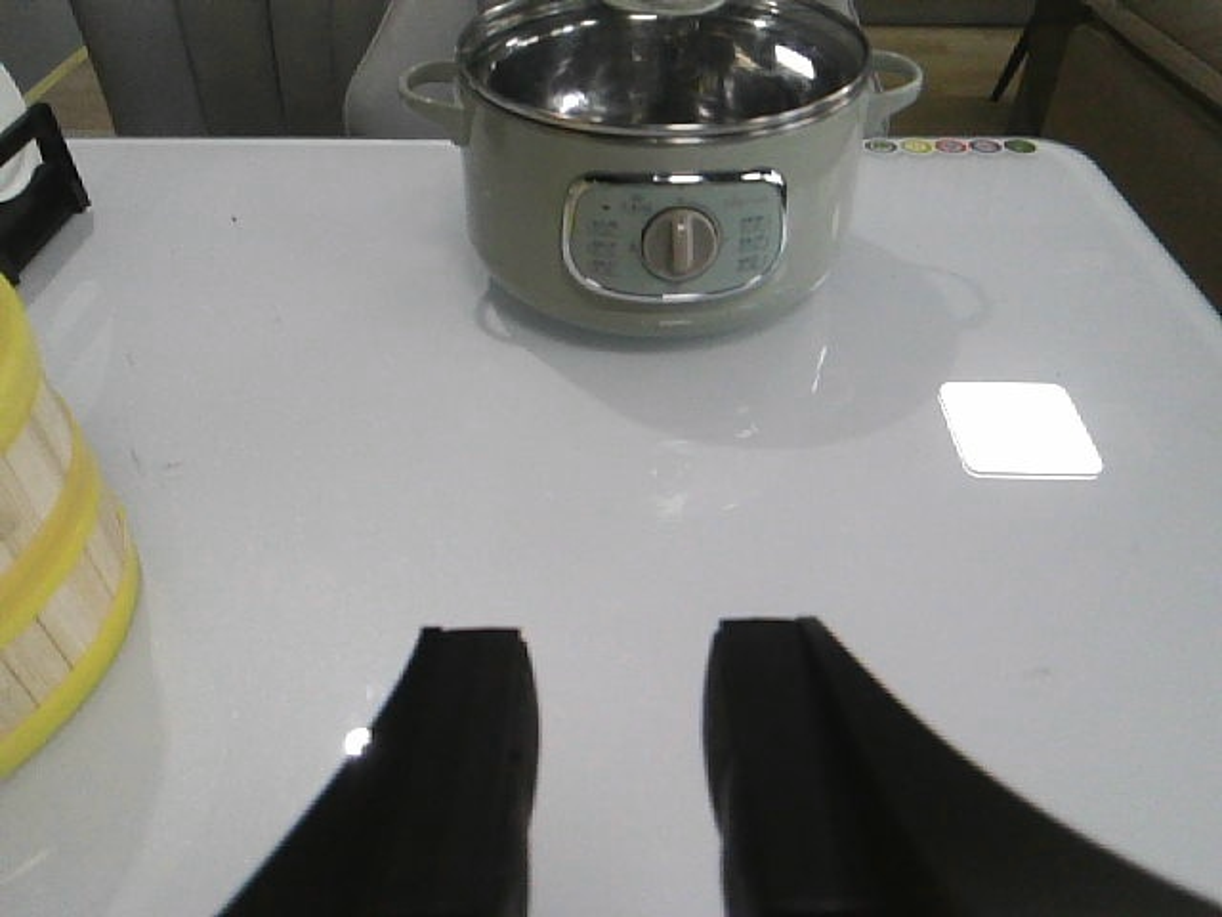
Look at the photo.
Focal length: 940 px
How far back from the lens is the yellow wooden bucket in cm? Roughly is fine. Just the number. 37
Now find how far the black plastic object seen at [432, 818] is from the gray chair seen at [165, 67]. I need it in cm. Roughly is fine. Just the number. 151
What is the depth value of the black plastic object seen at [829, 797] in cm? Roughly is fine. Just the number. 9
